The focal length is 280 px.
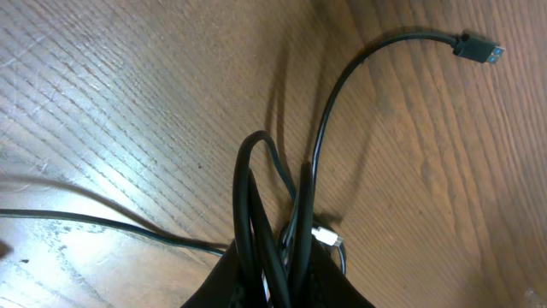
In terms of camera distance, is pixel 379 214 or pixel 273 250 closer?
pixel 273 250

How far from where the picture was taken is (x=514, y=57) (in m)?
0.220

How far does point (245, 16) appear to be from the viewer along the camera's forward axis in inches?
6.26

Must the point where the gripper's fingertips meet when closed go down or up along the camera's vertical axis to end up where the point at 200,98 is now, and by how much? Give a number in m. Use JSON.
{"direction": "up", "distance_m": 0.068}

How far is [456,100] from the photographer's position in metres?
0.221

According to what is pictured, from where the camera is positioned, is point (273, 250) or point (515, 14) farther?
point (515, 14)

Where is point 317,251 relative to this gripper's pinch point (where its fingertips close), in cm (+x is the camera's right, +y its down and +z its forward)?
(1.2, -0.9, -2.5)

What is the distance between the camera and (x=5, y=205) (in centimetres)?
16.4

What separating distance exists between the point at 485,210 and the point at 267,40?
0.917 ft

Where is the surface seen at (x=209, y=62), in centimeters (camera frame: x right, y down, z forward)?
(-3.9, -5.4, 16.3)

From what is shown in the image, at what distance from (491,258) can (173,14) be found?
15.92 inches

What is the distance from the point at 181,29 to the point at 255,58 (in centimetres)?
4.4

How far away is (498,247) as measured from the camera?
1.036 feet

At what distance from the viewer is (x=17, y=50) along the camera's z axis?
0.453ft

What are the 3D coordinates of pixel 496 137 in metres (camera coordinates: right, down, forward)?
(0.199, -0.015, 0.248)

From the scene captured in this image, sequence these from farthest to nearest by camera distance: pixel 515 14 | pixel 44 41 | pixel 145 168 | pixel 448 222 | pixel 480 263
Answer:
1. pixel 480 263
2. pixel 448 222
3. pixel 515 14
4. pixel 145 168
5. pixel 44 41

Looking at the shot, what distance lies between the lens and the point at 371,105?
20.2 centimetres

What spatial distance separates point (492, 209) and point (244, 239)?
12.66 inches

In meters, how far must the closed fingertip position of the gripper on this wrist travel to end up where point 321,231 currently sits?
0.143

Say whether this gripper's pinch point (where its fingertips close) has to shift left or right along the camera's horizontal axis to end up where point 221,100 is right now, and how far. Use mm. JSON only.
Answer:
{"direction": "left", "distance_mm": 33}

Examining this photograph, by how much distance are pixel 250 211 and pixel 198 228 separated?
0.144 meters

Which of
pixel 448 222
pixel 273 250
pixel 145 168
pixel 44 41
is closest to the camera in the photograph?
pixel 273 250

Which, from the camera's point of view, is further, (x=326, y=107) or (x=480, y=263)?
(x=480, y=263)

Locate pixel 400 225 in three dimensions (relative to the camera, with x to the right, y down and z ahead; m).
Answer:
(0.117, 0.066, 0.258)

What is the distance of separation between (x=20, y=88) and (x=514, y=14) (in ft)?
1.064

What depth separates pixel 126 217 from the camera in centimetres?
18.6

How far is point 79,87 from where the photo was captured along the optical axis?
15.1cm
